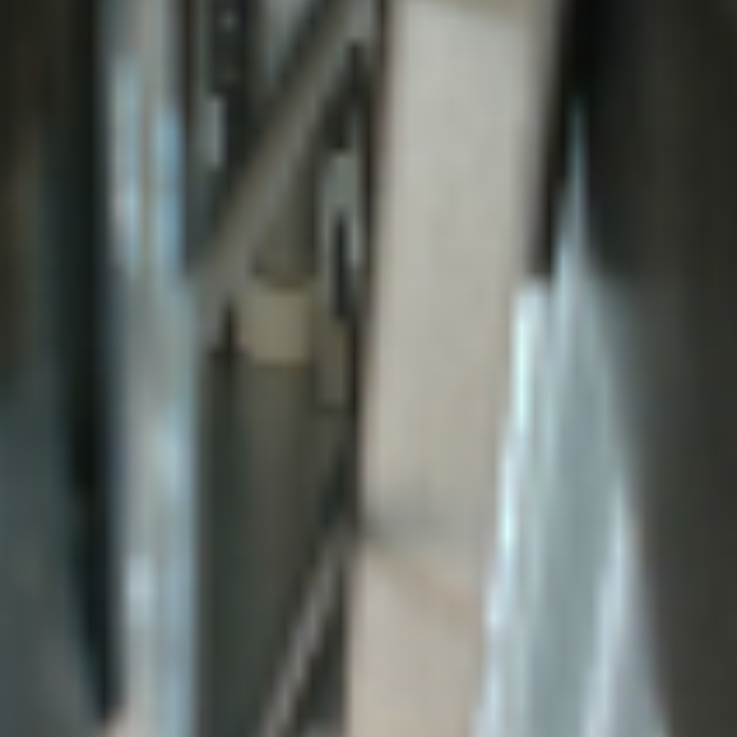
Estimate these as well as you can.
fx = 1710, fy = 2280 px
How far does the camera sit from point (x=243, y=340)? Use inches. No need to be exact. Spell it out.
twelve inches
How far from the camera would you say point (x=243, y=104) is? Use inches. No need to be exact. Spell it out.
eleven inches
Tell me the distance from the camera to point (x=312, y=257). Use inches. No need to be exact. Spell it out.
twelve inches
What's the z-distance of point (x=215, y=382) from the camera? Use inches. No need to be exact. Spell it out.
twelve inches
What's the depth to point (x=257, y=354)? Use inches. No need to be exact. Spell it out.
twelve inches
